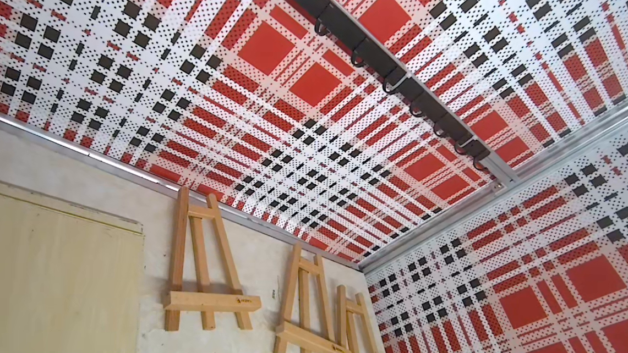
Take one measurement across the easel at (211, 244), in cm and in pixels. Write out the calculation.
Physical span ≈ 26.5 cm
Edge pixels: (211, 194), (213, 329)
Apparent span = √((213 - 211)² + (329 - 194)²) = 135 px
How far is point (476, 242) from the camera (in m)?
0.93
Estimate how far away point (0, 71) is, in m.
0.59
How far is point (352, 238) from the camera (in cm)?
106.7
